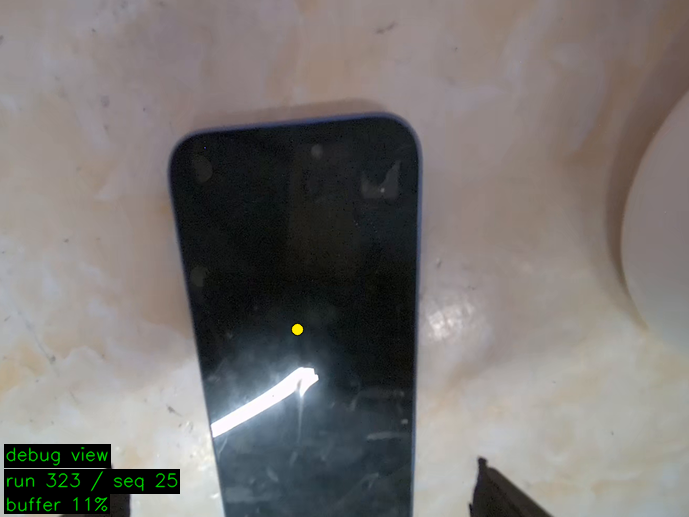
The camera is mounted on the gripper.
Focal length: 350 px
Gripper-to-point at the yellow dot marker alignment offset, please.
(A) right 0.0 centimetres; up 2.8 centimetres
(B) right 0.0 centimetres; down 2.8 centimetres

A

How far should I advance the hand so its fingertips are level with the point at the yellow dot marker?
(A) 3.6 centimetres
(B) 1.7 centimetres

A

